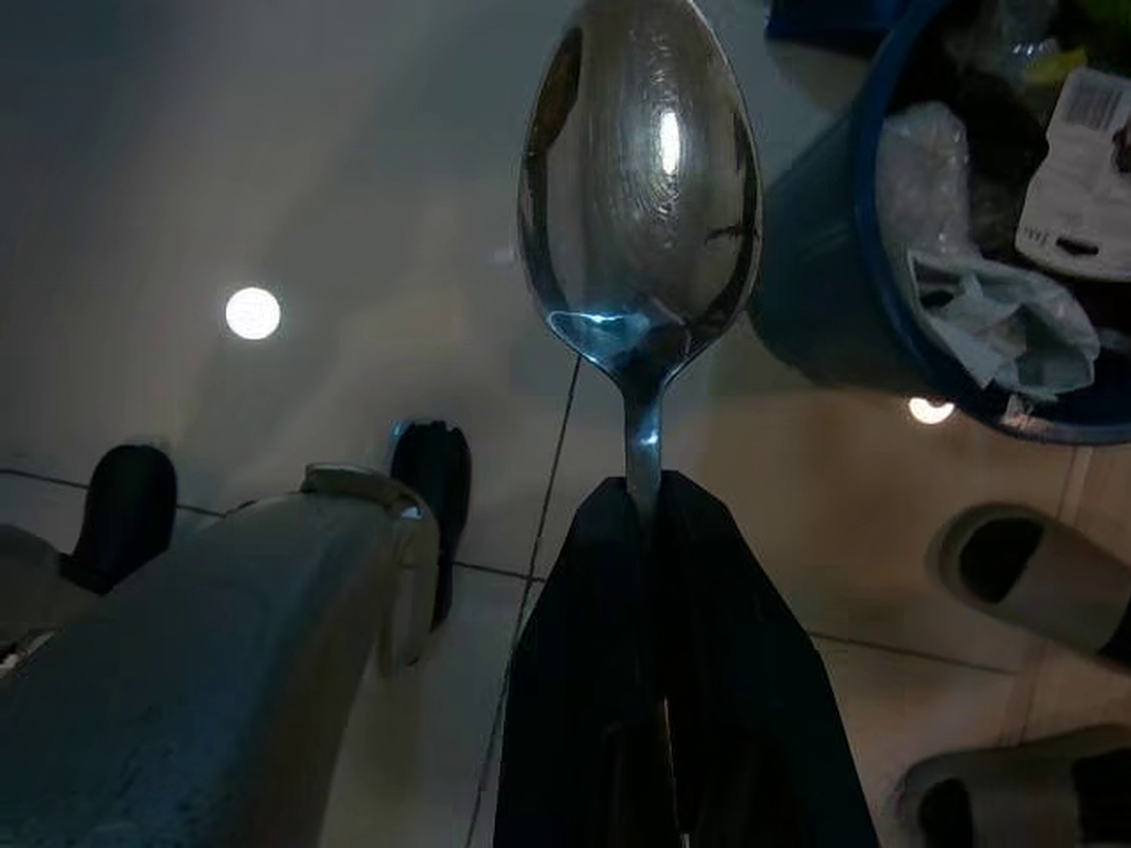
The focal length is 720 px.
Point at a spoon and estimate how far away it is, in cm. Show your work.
Pixel: (642, 175)
Edges: (522, 259), (759, 259)
Size in pixels = 759 - 522 = 237 px
Actual size ≈ 4.0 cm
Distance = focal length · actual size / size in pixels = 720 · 4.0 / 237 = 12.2 cm
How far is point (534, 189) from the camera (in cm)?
12.2
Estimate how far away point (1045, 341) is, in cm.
37.5
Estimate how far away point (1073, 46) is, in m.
0.37
